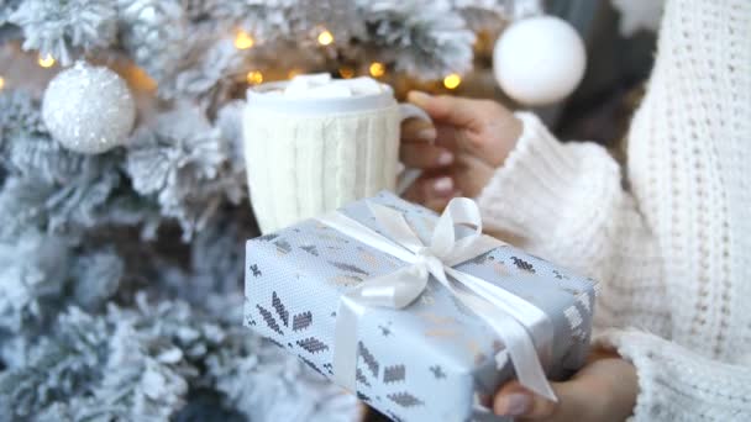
How far from the white glitter bauble seen at (x=88, y=109) is the white ceramic cup seen at (x=321, y=151)?
16.0 centimeters
Find the real distance, not the image one, between the point at (x=712, y=179) and the white ball ornament seen at (x=539, y=61).
15.5 centimeters
I need to know if the white ceramic cup seen at (x=321, y=151) is closer than 100 centimeters to the camera. (yes/no)
Yes
What depth does the camera see the point at (x=686, y=163) at?
67.4 centimeters
What depth does the camera see the white glitter bauble seen at (x=88, y=109) at?
64.6 centimeters
Work out how far the point at (x=150, y=116) is from the point at (x=192, y=135).
3.9 centimeters
The point at (x=712, y=179): less than 110 centimeters from camera? (yes/no)
Yes
